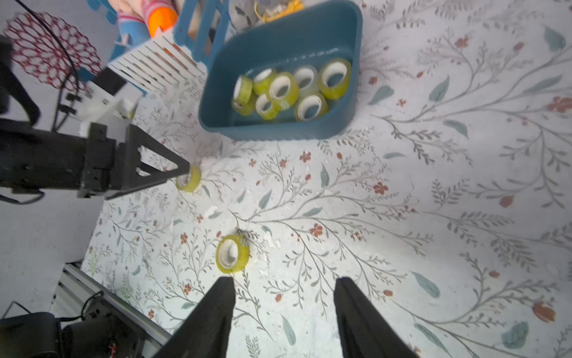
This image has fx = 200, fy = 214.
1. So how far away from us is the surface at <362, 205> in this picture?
23.5 cm
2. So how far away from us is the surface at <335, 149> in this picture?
26.9 cm
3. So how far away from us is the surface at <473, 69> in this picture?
21.8 cm
